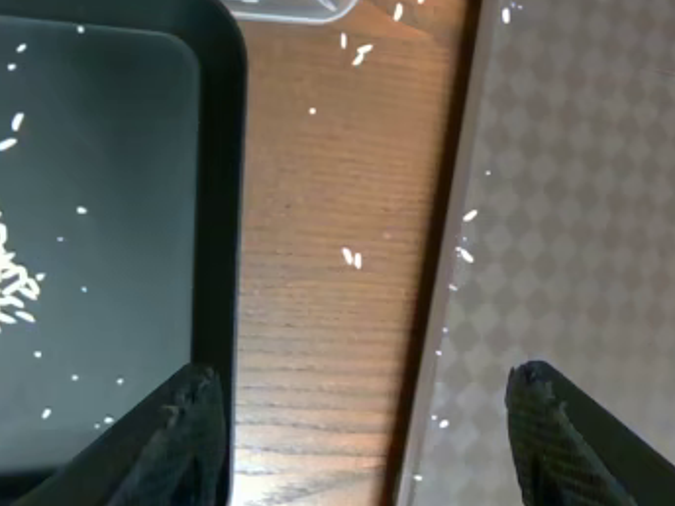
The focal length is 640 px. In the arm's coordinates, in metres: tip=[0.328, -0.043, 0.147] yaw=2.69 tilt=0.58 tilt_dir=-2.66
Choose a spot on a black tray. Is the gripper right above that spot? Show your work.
Black tray: at (126, 81)
Where the gripper would land: (216, 268)
Gap right in the picture ~ -0.029 m
Gap up in the picture ~ 0.064 m
Picture right, in the arm's axes = (cos(yaw), sin(yaw)) = (cos(2.69), sin(2.69)) = (-0.900, 0.436)
Picture up, in the arm's axes = (-sin(yaw), cos(yaw)) = (-0.436, -0.900)
Move = gap right * picture right + gap up * picture up = -0.029 * (-0.900, 0.436) + 0.064 * (-0.436, -0.900) = (-0.002, -0.070) m
Goal = tip + move = (0.328, -0.043) + (-0.002, -0.070) = (0.326, -0.113) m
Distance to move = sqrt((-0.002)**2 + (-0.070)**2) = 0.070 m
Lined up (within 0.02 m)? 0.070 >= 0.02, so no
